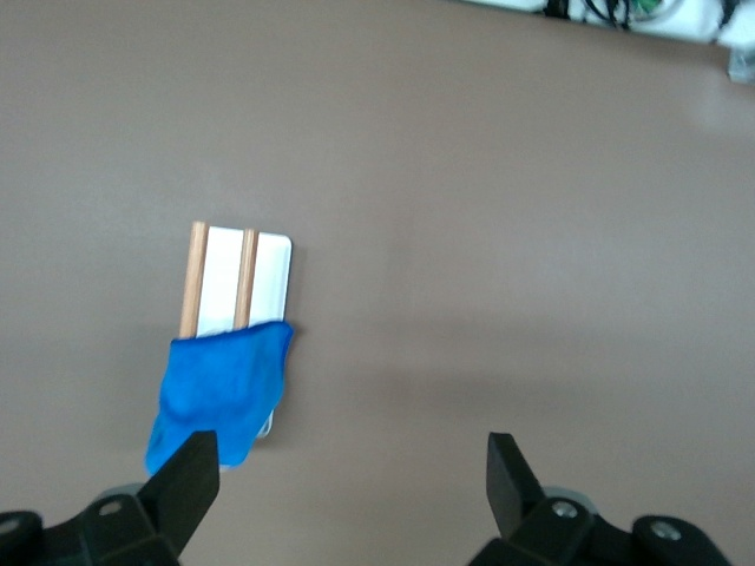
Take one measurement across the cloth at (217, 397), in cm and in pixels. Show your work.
Physical size: about 12.3 cm
Opposite edges: (161, 385), (273, 410)
Size in pixels = sqrt((273 - 161)^2 + (410 - 385)^2) = 115 px
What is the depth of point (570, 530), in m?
0.097
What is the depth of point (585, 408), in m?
0.593
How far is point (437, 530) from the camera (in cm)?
57.9
